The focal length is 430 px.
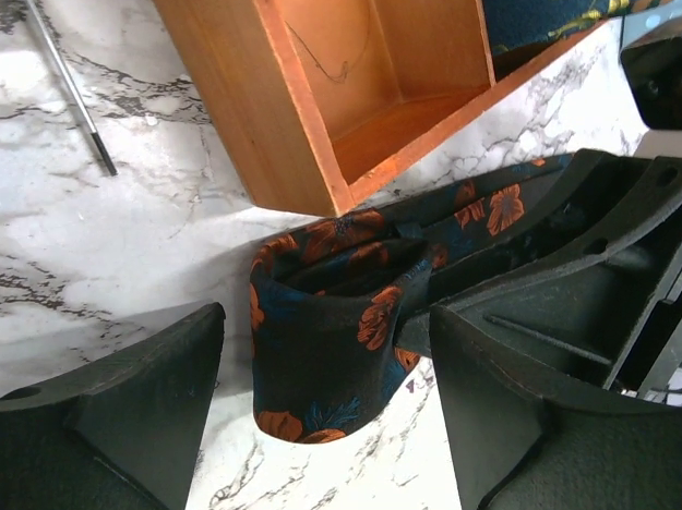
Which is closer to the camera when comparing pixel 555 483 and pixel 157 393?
pixel 555 483

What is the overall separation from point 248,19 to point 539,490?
0.370 feet

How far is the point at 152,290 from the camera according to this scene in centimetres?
13.7

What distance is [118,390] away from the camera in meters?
0.08

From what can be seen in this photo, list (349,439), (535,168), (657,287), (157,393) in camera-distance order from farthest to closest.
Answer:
(535,168), (349,439), (657,287), (157,393)

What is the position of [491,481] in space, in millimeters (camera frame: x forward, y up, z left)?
(87, -47, -31)

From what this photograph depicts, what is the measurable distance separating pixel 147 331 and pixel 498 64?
0.16 m

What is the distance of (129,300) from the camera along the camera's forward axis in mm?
133

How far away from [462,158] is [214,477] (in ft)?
0.64

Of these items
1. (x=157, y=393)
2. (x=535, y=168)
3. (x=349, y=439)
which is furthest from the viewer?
(x=535, y=168)

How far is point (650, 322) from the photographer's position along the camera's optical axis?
0.527 feet

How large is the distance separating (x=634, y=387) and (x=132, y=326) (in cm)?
18.3

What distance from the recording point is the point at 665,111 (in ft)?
0.61

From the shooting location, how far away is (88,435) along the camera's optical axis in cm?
7.1

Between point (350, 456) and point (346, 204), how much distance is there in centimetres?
14.6

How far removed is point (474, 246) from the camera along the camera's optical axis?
227 millimetres

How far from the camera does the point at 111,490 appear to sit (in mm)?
78

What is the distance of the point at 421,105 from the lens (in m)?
0.18

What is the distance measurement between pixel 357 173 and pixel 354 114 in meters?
0.06

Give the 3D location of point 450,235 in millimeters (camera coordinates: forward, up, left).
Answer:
(213, 9, -54)

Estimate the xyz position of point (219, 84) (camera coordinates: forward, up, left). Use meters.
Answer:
(0.126, 0.050, 0.036)

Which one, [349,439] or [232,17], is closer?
[232,17]

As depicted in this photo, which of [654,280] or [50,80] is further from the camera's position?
[654,280]
